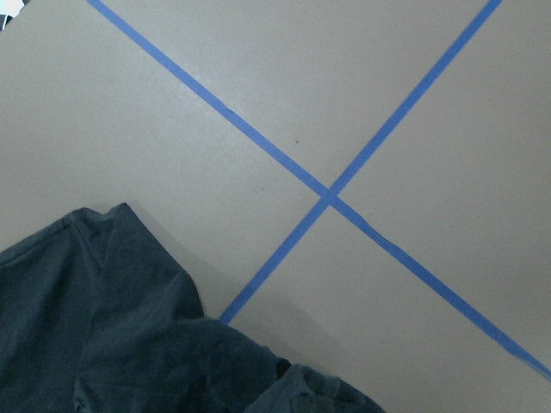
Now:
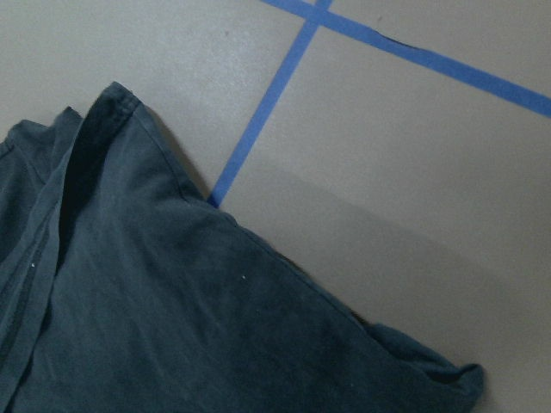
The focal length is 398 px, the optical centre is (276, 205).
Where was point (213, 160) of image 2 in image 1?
[235, 280]
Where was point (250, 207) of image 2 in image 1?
[257, 323]
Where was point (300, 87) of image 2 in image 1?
[308, 244]
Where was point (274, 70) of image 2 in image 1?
[292, 227]
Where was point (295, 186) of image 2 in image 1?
[292, 315]
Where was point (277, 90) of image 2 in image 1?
[292, 242]
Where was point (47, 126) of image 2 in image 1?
[104, 216]
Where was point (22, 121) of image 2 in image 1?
[83, 208]
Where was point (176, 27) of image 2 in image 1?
[225, 170]
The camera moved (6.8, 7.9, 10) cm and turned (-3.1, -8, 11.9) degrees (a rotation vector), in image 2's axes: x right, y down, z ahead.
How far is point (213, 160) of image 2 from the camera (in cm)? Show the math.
Match in image 1: (235, 280)
Lens distortion: small
Corrected for the turn = (235, 280) rotated by (3.1, 8, -11.9) degrees = (304, 259)
Disparity in y = 259 - 160 = 99 px
Pixels from centre = 259 - 205 = 54 px
Depth = (focal length × move down - pixels from centre × move ahead) / disparity = (398 × 7.9 - 54 × 10) / 99 = (3144.2 - 540) / 99 = 2604.2 / 99 = 26.3 cm
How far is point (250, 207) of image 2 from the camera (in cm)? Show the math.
Match in image 1: (257, 323)
Lens distortion: small
Corrected for the turn = (257, 323) rotated by (3.1, 8, -11.9) degrees = (335, 296)
Disparity in y = 296 - 207 = 89 px
Pixels from centre = 296 - 205 = 91 px
Depth = (focal length × move down - pixels from centre × move ahead) / disparity = (398 × 7.9 - 91 × 10) / 89 = (3144.2 - 910) / 89 = 2234.2 / 89 = 25.1 cm
